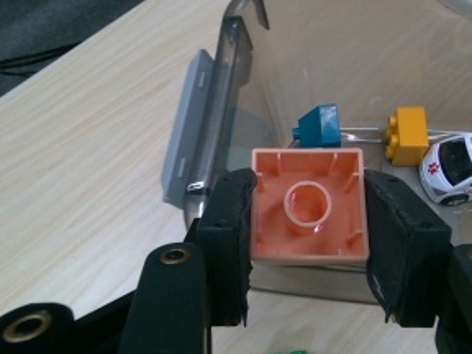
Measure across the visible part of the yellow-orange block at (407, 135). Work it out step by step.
Real span ≈ 4.3 cm
Opposite edges: (407, 107), (407, 166)
Apparent span = 166 - 107 = 59 px
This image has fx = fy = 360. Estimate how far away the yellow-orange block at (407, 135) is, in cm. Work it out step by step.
Distance = focal length · real span / apparent span = 360 · 4.3 / 59 = 26.2 cm
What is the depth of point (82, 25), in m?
1.321
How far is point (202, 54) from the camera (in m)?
0.198
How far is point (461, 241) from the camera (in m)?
0.243
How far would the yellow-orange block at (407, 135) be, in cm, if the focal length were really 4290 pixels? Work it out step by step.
Distance = focal length · real span / apparent span = 4290 · 4.3 / 59 = 312.7 cm
